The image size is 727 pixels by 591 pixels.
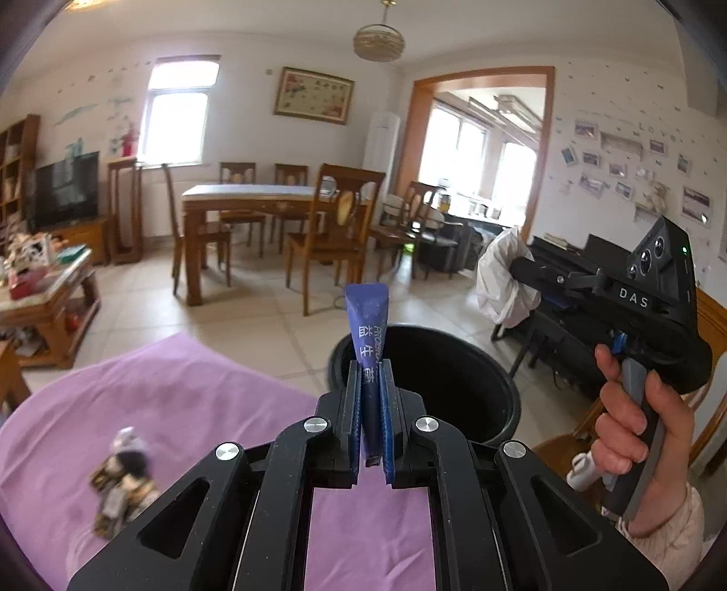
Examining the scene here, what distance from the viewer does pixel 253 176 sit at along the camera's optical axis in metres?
2.844

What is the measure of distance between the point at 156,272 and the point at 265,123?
2133mm

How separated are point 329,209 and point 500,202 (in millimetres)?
3673

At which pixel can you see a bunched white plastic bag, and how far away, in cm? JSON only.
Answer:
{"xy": [505, 282], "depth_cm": 19.7}

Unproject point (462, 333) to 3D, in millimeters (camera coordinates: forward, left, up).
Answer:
(2082, -753, -211)

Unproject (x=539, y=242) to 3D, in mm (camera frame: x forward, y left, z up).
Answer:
(1548, -1140, 414)

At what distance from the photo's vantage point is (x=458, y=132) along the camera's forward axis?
374.2 cm

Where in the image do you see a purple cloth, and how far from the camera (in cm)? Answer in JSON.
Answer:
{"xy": [182, 400], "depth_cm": 25.5}

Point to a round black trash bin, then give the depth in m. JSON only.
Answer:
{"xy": [473, 391], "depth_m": 0.433}

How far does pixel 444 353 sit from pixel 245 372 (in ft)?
1.071

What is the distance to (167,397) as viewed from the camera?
9.90 inches

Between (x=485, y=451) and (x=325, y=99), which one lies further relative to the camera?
(x=325, y=99)

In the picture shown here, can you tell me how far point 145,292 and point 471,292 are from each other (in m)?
3.161

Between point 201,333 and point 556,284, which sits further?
point 201,333

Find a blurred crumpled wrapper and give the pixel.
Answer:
(121, 482)

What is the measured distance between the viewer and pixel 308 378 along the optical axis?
1.399 m

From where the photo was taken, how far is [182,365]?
302 millimetres

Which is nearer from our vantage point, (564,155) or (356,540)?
(356,540)

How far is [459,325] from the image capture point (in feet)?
7.197

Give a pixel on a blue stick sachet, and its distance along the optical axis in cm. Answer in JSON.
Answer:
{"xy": [369, 328], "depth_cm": 13.3}

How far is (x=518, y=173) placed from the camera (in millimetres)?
3797

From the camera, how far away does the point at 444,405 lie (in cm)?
47.0
